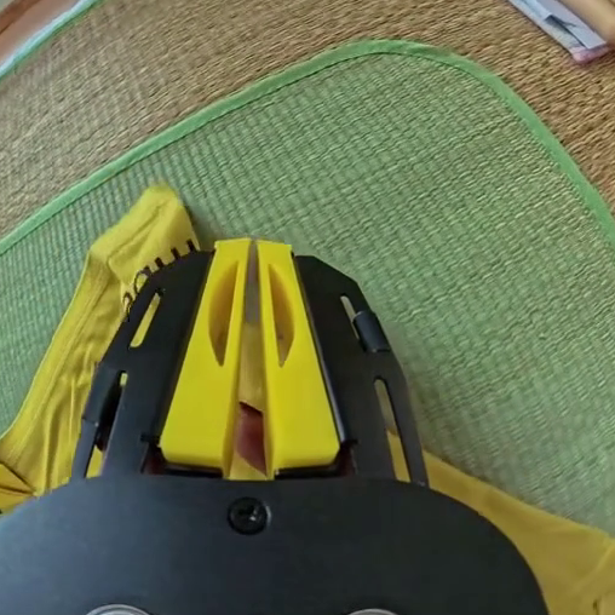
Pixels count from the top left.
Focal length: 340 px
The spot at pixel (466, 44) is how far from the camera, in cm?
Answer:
17 cm
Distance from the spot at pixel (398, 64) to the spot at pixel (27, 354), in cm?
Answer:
32 cm
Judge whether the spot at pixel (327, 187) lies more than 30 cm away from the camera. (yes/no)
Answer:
no
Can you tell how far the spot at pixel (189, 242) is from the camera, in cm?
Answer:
18 cm
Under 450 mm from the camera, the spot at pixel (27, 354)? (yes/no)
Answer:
yes
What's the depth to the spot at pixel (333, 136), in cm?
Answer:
18 cm
